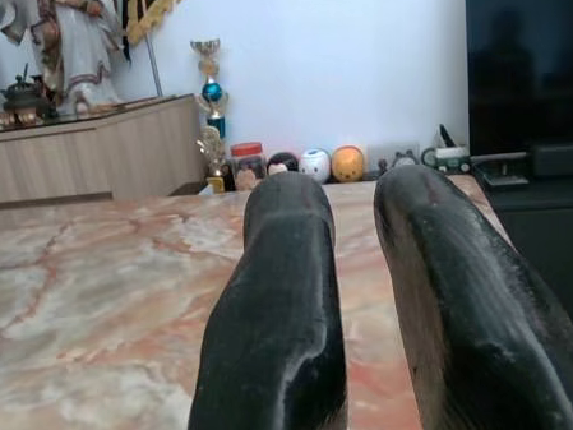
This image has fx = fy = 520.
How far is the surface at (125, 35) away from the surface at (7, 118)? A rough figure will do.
~53 cm.

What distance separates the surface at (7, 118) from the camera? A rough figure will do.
~127 cm.

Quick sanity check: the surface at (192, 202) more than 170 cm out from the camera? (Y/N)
N.

